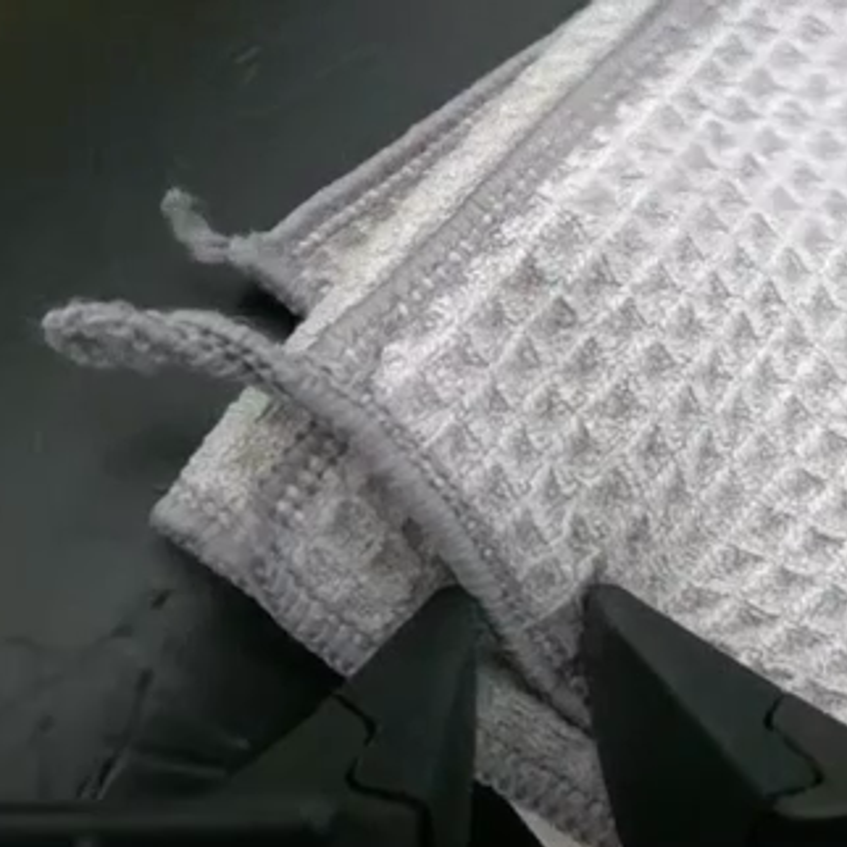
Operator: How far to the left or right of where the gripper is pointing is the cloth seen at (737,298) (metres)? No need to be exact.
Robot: Something like 0.03 m to the right.
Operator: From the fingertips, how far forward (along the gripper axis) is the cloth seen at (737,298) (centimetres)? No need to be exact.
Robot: About 3 cm along the axis.
